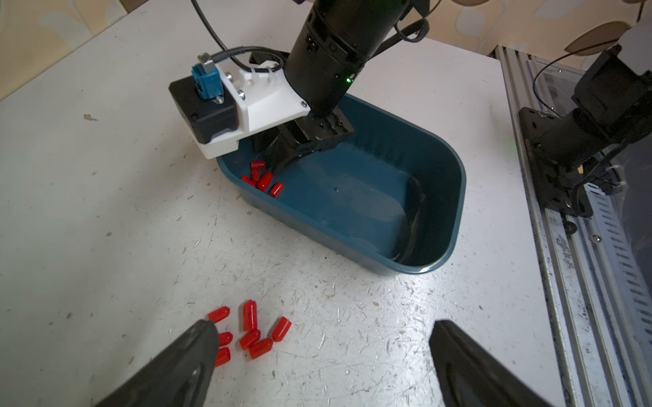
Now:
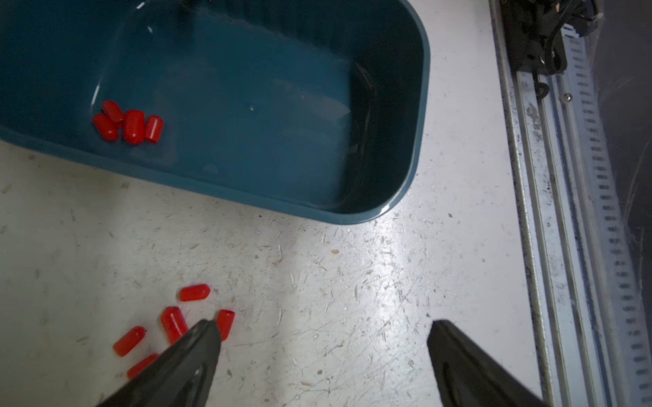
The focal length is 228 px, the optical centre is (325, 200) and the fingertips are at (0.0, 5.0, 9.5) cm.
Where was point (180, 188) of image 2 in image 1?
[280, 222]
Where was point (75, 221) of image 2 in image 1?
[215, 226]
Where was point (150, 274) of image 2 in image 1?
[245, 274]
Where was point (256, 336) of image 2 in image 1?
[300, 350]
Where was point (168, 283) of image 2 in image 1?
[253, 284]
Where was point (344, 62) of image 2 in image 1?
[403, 174]
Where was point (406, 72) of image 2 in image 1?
[448, 188]
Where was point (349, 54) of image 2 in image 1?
[408, 170]
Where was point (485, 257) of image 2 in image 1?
[516, 359]
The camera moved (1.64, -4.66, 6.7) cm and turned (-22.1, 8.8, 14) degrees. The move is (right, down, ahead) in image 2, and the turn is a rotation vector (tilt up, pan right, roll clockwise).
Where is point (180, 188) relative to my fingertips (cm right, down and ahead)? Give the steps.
In image 1: (280, 222)
Lens distortion: small
Without the rotation = (280, 222) rotated by (22.1, -8.8, -14) degrees = (236, 148)
Disparity in x = 236 − 180 = 56 px
Pixels from centre = 236 − 325 = -89 px
Depth = (focal length × move right − pixels from centre × move ahead) / disparity = (228 × 1.64 − (-89) × 6.7) / 56 = (373.92 − (-596.3)) / 56 = 970.22 / 56 = 17.3 cm
Right of the camera = (x − centre x) × depth / focal length = (180 − 325) × 17.3 / 228 = -11.0 cm
Down from the camera = (y − centre y) × depth / focal length = (188 − 200) × 17.3 / 228 = -0.9 cm
From the fingertips = (right, down, depth) − fingertips = (-11.0, -0.9, 17.3) − (0.0, 5.0, 9.5) = (-11.0, -5.9, 7.8) cm
Between the fingers? no
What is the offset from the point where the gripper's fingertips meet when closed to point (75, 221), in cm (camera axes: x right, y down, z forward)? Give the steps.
In image 1: (215, 226)
Lens distortion: small
Without the rotation = (215, 226) rotated by (22.1, -8.8, -14) degrees = (167, 169)
Disparity in x = 167 − 75 = 92 px
Pixels from centre = 167 − 325 = -158 px
Depth = (focal length × move right − pixels from centre × move ahead) / disparity = (228 × 1.64 − (-158) × 6.7) / 92 = (373.92 − (-1058.6)) / 92 = 1432.52 / 92 = 15.6 cm
Right of the camera = (x − centre x) × depth / focal length = (75 − 325) × 15.6 / 228 = -17.1 cm
Down from the camera = (y − centre y) × depth / focal length = (221 − 200) × 15.6 / 228 = 1.4 cm
From the fingertips = (right, down, depth) − fingertips = (-17.1, 1.4, 15.6) − (0.0, 5.0, 9.5) = (-17.1, -3.6, 6.1) cm
Between the fingers? no
